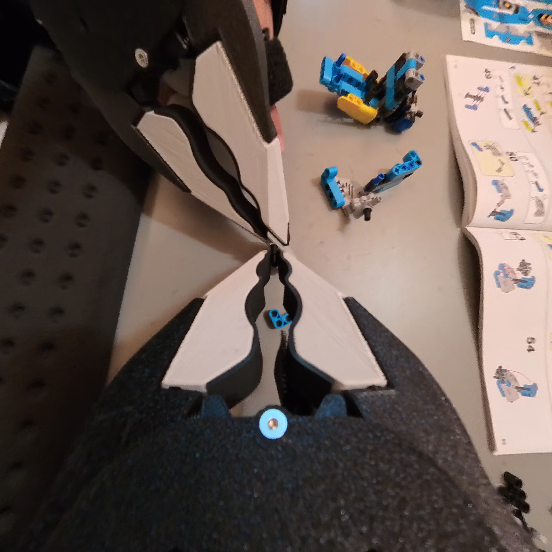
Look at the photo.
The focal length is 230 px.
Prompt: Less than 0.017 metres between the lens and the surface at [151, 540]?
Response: nope

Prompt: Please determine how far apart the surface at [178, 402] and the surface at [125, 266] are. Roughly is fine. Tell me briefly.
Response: Estimated: 0.14 metres.

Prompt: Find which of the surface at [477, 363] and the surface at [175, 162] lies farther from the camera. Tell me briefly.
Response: The surface at [477, 363], it's more distant.

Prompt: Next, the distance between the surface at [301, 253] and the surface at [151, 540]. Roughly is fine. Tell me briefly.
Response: I'd say 0.17 metres.

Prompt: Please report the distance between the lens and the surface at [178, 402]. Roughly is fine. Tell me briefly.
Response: 0.06 metres.

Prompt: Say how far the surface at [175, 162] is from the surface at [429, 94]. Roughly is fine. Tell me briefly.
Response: Around 0.26 metres, point to point.

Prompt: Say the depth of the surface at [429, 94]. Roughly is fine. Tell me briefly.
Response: About 0.23 metres from the camera.

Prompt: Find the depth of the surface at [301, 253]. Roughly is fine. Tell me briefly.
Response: It's 0.19 metres away.

